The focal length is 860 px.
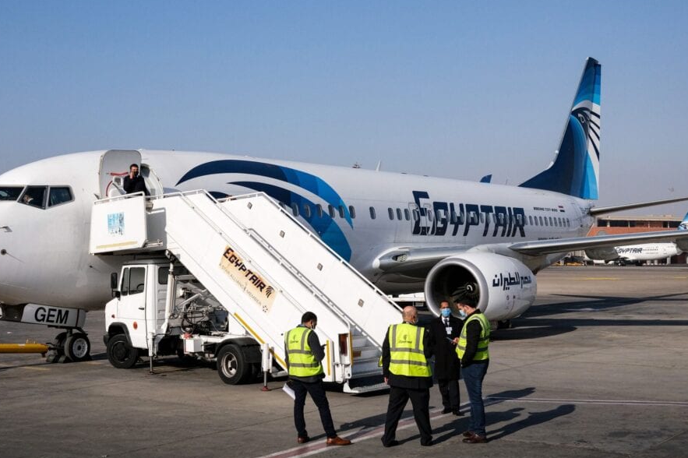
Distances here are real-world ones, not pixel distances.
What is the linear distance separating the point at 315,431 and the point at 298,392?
889 mm

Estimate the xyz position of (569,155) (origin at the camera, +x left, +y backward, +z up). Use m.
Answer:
(-8.79, -33.93, 2.87)

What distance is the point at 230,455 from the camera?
8.97 meters

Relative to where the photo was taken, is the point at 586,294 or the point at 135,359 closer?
the point at 135,359

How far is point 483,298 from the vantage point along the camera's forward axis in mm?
18410

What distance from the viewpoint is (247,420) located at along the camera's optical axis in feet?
35.9

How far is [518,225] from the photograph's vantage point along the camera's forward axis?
92.0 feet

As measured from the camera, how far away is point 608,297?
37.9m

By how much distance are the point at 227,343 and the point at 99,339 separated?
8657 mm

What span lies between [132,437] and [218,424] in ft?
3.78

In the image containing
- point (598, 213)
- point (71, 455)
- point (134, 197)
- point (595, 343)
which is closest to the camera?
point (71, 455)

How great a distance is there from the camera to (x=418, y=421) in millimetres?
9438

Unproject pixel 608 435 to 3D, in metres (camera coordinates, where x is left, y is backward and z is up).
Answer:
(-2.99, -9.88, -2.34)

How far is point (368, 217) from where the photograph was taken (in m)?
21.5

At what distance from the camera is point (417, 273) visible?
22.1 m

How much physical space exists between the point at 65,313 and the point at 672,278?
48.8m

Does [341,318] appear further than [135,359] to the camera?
No

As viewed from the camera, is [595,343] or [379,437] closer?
[379,437]

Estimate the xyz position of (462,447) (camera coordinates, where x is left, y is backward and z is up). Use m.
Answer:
(-1.29, -9.42, -2.38)

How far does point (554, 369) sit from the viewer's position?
1547 centimetres

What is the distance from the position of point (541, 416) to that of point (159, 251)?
7.69 m

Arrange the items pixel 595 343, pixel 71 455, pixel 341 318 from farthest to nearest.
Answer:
1. pixel 595 343
2. pixel 341 318
3. pixel 71 455

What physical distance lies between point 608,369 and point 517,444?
6.37 m
